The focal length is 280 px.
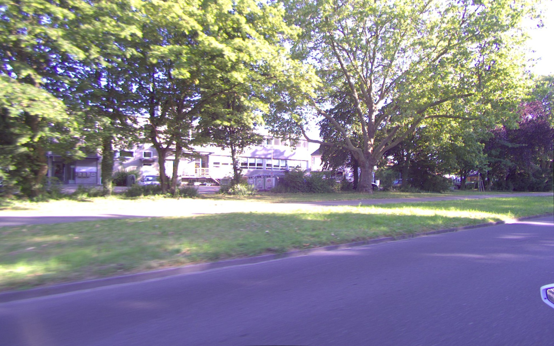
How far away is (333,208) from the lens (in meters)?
11.1

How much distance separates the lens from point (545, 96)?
42.9 m

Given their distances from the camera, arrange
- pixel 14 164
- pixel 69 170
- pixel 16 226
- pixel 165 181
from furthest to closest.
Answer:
pixel 69 170 → pixel 165 181 → pixel 14 164 → pixel 16 226

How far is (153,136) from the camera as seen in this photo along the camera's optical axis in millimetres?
16972

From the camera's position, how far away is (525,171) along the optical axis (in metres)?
40.7

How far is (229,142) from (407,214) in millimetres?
13439

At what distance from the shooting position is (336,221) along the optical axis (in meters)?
8.32

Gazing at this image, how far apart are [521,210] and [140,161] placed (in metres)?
35.1

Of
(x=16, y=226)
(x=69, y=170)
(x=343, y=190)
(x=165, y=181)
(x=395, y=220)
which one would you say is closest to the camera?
(x=16, y=226)

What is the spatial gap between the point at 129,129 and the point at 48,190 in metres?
4.82

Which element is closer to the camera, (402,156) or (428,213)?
(428,213)

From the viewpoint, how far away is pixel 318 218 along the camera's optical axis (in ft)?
28.4

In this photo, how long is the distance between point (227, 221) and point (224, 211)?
230 centimetres

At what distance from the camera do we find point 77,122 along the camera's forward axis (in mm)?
10965

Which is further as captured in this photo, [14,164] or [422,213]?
[14,164]

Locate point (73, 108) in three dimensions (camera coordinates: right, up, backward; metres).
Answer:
(-9.29, 2.89, -12.82)

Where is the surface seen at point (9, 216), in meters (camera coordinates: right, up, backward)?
(-7.61, -1.12, -8.01)

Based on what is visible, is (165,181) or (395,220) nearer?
(395,220)

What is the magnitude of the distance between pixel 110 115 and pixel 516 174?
2154 inches

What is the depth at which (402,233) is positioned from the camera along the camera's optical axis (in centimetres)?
759

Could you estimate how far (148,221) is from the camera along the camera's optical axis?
7.45 metres

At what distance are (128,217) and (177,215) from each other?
1.31 meters

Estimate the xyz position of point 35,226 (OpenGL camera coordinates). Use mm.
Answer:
(-5659, -1153, -6599)
